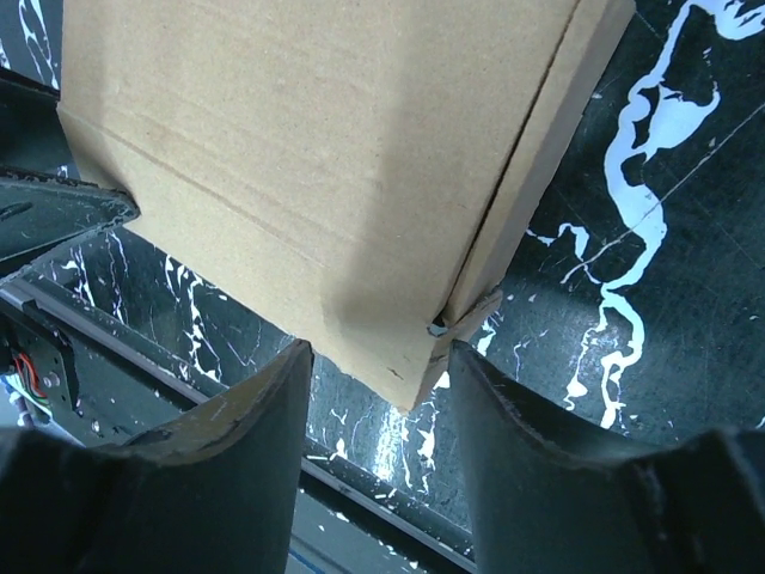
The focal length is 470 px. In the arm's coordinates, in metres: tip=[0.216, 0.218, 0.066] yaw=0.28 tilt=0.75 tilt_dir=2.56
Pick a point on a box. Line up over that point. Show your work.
Box: pixel (343, 160)
Going straight down, the gripper lands at: (381, 353)
Gap right in the image: about -0.008 m
Gap up in the image: about 0.059 m
Image right, in the arm's axes = (cos(yaw), sin(yaw)) = (cos(0.28), sin(0.28)) = (0.961, 0.276)
Image up, in the arm's axes = (-sin(yaw), cos(yaw)) = (-0.276, 0.961)
Move = gap right * image right + gap up * image up = -0.008 * (0.961, 0.276) + 0.059 * (-0.276, 0.961) = (-0.024, 0.054) m
Target = tip + move = (0.216, 0.218) + (-0.024, 0.054) = (0.192, 0.272) m
Length of the move = sqrt((-0.024)^2 + 0.054^2) = 0.059 m
Already lined up (within 0.02 m)? 0.059 >= 0.02, so no
